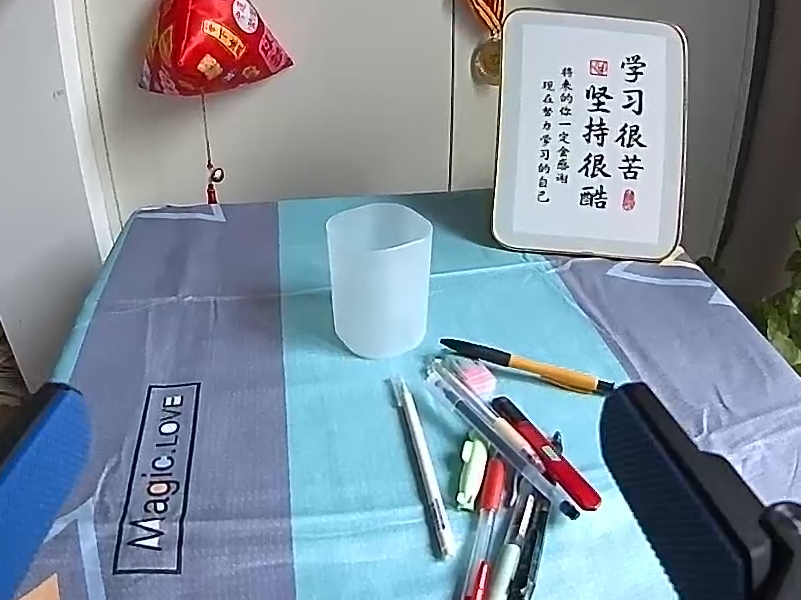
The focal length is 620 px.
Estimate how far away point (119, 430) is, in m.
0.38
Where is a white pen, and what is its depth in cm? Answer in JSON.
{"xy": [403, 397], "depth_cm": 40.8}
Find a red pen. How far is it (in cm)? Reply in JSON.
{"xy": [559, 469], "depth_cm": 32.2}
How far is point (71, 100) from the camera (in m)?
0.79
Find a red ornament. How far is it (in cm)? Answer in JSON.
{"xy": [209, 36], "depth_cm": 68.3}
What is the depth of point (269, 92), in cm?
85.5
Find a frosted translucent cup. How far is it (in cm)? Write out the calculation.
Position in the image: (398, 311)
Endpoints: (379, 203), (379, 358)
Size in pixels = 358 - 203 = 155 px
True size ~ 11.8 cm
Distance = focal length * true size / size in pixels = 620 * 11.8 / 155 = 47.2 cm
